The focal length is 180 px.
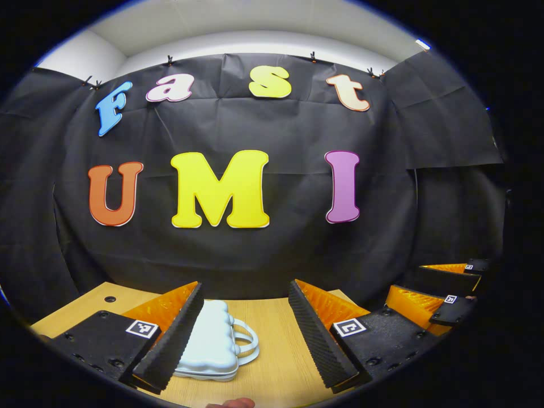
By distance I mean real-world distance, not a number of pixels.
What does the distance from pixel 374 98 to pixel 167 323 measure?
3.340ft

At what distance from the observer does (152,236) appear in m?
0.53

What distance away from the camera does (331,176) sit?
0.61m

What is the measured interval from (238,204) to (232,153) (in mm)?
192

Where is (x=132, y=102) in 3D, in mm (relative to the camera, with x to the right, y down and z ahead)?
(-592, -521, 486)

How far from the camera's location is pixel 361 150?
0.62m

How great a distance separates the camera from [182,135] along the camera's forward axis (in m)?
0.53

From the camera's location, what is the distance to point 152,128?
1.668ft

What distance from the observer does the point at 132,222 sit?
51.4 centimetres

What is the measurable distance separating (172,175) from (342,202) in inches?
23.67

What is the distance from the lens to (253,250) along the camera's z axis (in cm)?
58.2

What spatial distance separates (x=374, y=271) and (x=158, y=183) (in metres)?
0.94

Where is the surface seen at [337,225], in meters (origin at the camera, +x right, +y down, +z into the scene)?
(0.240, 0.086, 0.621)

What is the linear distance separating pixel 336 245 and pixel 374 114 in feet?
2.20

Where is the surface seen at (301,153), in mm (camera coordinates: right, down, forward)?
(104, -195, 584)

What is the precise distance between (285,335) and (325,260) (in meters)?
0.34

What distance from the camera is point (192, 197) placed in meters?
0.54

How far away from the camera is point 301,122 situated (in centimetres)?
57.8
